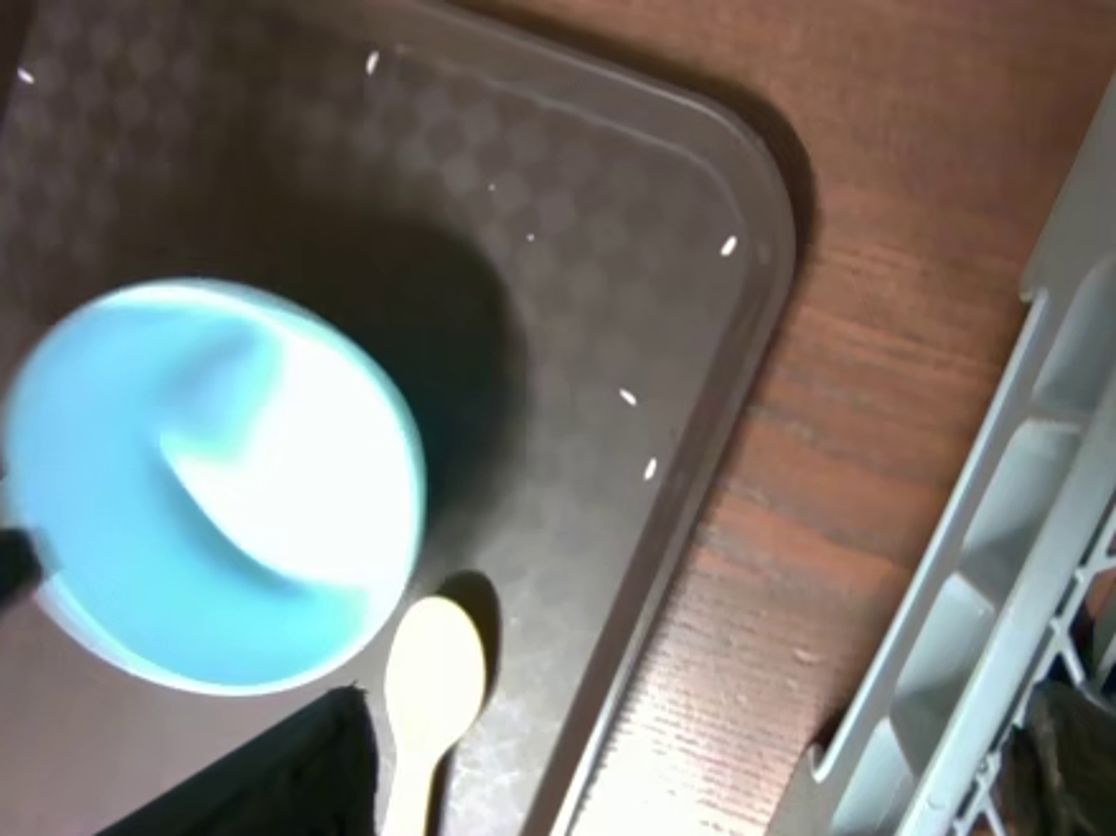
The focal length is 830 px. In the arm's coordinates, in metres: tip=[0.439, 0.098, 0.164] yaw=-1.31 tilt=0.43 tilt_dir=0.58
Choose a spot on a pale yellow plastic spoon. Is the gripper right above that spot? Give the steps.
Pale yellow plastic spoon: pixel (438, 656)
Where the gripper would land: (758, 549)
Gap right in the picture ≈ -0.104 m
Gap up in the picture ≈ -0.037 m
Picture right, in the arm's axes = (cos(yaw), sin(yaw)) = (cos(-1.31), sin(-1.31)) = (0.258, -0.966)
Picture up, in the arm's axes = (-sin(yaw), cos(yaw)) = (0.966, 0.258)
Move = gap right * picture right + gap up * picture up = -0.104 * (0.258, -0.966) + (-0.037) * (0.966, 0.258) = (-0.063, 0.091) m
Goal = tip + move = (0.439, 0.098) + (-0.063, 0.091) = (0.376, 0.189) m
Distance to move = sqrt((-0.063)^2 + 0.091^2) = 0.111 m
Lined up (within 0.02 m)? 0.111 >= 0.02, so no
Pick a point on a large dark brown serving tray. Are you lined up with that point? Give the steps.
Large dark brown serving tray: pixel (476, 191)
Where the gripper would land: (758, 549)
Gap right in the picture ≈ -0.093 m
Gap up in the picture ≈ 0.116 m
Picture right, in the arm's axes = (cos(yaw), sin(yaw)) = (cos(-1.31), sin(-1.31)) = (0.258, -0.966)
Picture up, in the arm's axes = (-sin(yaw), cos(yaw)) = (0.966, 0.258)
Move = gap right * picture right + gap up * picture up = -0.093 * (0.258, -0.966) + 0.116 * (0.966, 0.258) = (0.088, 0.120) m
Goal = tip + move = (0.439, 0.098) + (0.088, 0.120) = (0.527, 0.218) m
Distance to move = sqrt(0.088^2 + 0.120^2) = 0.149 m
Lined up (within 0.02 m)? 0.149 >= 0.02, so no
